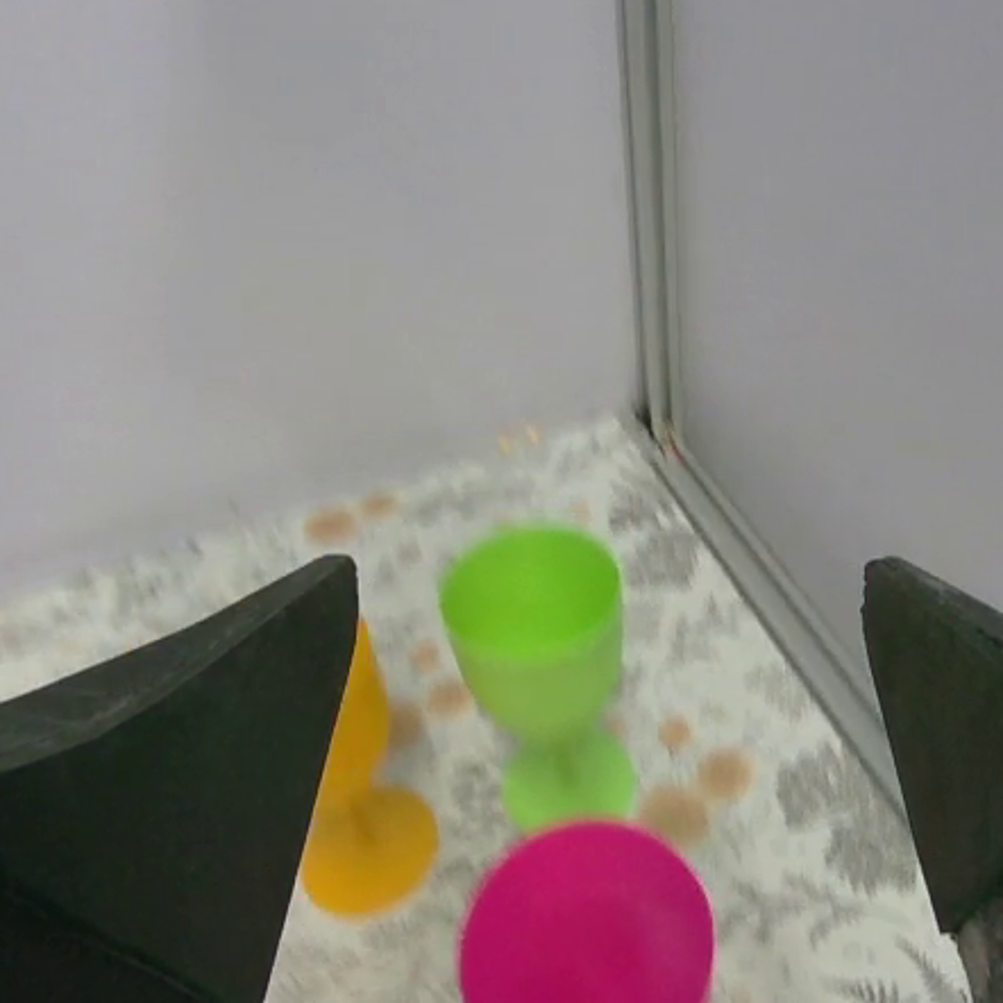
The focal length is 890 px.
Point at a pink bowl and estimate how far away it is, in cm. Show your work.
Position in the image: (591, 913)
Edge pixels: (470, 912), (709, 912)
Apparent span = 709 - 470 = 239 px
True span ≈ 7.9 cm
Distance = focal length × true span / apparent span = 890 × 7.9 / 239 = 29.4 cm
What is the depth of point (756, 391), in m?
0.631
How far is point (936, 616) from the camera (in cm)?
11.8
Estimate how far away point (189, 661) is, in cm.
9.8
